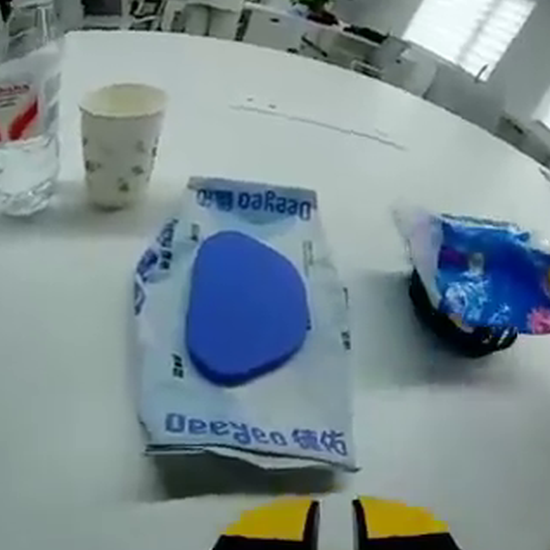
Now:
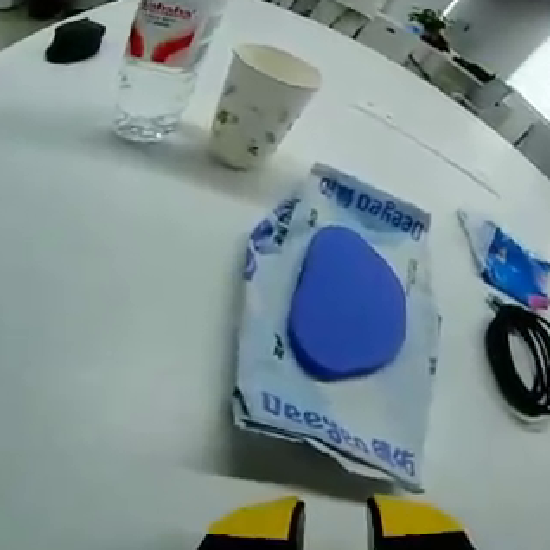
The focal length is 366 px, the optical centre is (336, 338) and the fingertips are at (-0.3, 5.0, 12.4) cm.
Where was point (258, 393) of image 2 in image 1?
[161, 416]
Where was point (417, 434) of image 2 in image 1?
[343, 413]
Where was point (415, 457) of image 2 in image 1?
[345, 436]
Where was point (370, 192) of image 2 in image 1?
[249, 188]
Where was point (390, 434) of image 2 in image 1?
[312, 420]
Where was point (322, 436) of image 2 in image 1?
[228, 441]
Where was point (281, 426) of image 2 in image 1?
[183, 442]
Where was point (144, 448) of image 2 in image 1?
[81, 495]
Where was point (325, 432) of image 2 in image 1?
[231, 437]
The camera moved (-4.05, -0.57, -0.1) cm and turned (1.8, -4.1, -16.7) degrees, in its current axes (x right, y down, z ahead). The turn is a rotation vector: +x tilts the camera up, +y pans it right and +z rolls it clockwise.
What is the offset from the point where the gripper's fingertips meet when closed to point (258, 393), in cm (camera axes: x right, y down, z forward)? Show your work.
Same point in image 1: (161, 416)
Lens distortion: too large to triangulate
Depth by eye ≈ 14.7 cm
Right of the camera = (x - centre x) * depth / focal length = (258 - 336) * 14.7 / 366 = -3.1 cm
Down from the camera = (y - centre y) * depth / focal length = (393 - 338) * 14.7 / 366 = 2.2 cm
Offset = (right, down, depth) - fingertips = (-3.1, 2.2, 14.7) - (-0.3, 5.0, 12.4) = (-2.8, -2.8, 2.3) cm
Between the fingers? no
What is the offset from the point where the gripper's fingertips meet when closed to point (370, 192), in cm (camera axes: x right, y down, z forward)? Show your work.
Same point in image 1: (249, 188)
Lens distortion: too large to triangulate
Depth by eye ≈ 26.1 cm
Right of the camera ≈ 2.6 cm
Down from the camera ≈ -11.1 cm
Offset = (right, down, depth) - fingertips = (2.6, -11.1, 26.1) - (-0.3, 5.0, 12.4) = (2.9, -16.1, 13.7) cm
Between the fingers? no
